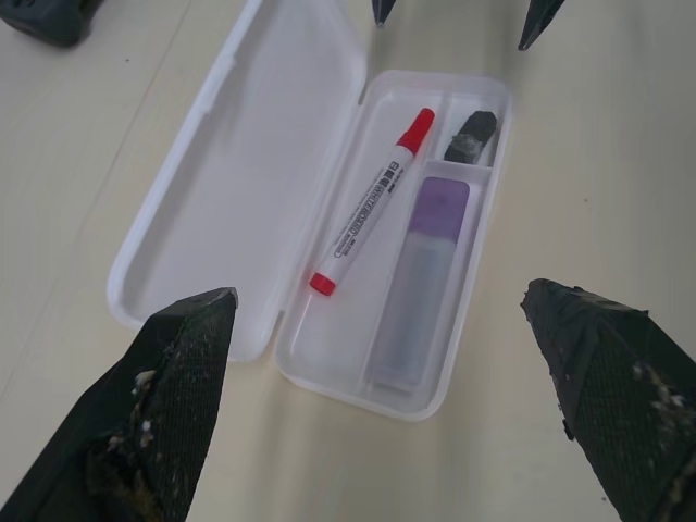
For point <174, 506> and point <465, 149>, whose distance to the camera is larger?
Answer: I'd go with point <465, 149>.
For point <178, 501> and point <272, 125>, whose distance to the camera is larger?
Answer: I'd go with point <272, 125>.
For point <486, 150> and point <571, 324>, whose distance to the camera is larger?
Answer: I'd go with point <486, 150>.
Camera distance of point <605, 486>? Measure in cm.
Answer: I'd estimate 7.4 cm.
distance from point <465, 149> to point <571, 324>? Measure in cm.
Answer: Best guess: 17.3 cm.
